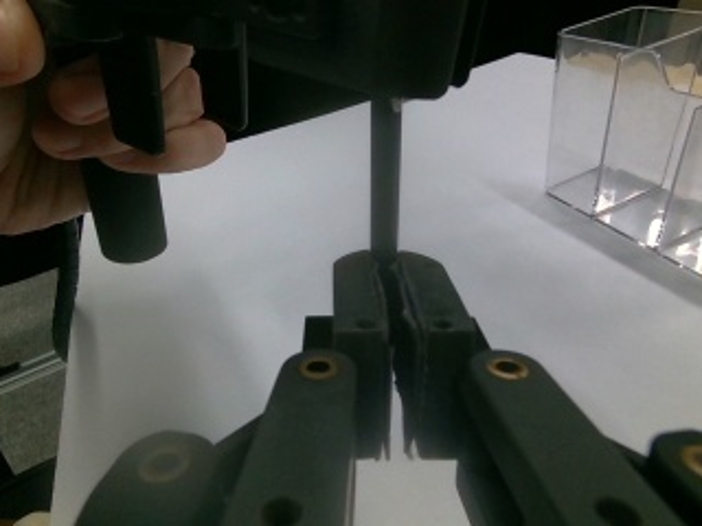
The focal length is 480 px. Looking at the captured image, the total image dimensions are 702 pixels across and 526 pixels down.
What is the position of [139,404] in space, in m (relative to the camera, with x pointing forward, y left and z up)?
(0.230, 0.103, -0.069)

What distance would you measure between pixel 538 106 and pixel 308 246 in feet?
0.855

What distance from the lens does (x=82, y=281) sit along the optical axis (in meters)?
0.326

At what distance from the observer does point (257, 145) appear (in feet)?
1.519

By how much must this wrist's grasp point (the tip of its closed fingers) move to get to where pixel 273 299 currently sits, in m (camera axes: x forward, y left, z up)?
(0.163, 0.052, -0.015)

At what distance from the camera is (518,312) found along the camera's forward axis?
0.237m

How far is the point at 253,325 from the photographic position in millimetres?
261

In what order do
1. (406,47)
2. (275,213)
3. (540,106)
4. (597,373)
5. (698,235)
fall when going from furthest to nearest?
(540,106), (275,213), (698,235), (597,373), (406,47)

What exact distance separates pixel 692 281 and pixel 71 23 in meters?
0.270

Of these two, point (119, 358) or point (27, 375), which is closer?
point (119, 358)

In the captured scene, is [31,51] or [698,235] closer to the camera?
[31,51]

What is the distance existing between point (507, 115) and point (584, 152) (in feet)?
0.543

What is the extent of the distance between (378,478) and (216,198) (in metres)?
0.277

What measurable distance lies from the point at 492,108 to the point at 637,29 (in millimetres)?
176

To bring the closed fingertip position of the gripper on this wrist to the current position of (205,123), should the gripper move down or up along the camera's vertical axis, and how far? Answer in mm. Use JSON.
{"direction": "up", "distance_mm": 52}

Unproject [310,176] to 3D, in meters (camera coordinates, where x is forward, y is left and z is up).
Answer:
(0.391, 0.033, 0.071)

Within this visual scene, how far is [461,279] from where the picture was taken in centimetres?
26.3

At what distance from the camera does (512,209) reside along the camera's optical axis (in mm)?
307

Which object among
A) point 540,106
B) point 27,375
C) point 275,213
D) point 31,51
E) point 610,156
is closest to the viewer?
point 31,51

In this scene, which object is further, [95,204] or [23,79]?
[95,204]

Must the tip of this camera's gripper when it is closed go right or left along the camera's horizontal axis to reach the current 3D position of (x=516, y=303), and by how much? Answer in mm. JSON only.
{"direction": "right", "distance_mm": 77}

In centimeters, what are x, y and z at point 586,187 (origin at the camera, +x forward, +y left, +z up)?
(27.8, -13.7, 4.4)

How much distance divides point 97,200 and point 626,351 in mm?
221

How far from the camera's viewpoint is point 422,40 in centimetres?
7.0

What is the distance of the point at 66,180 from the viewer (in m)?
0.167

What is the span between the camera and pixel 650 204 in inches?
9.60

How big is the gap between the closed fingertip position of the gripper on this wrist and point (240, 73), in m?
0.074
